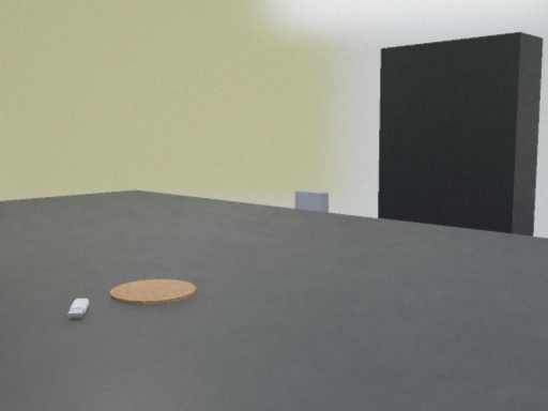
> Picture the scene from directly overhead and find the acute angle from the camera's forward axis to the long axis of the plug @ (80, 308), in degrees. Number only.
9
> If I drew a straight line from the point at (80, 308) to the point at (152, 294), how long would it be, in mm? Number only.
81
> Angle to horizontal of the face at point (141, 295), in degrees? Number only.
1
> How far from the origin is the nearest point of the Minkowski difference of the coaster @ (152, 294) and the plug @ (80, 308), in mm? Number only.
28
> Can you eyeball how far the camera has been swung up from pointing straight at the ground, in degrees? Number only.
83
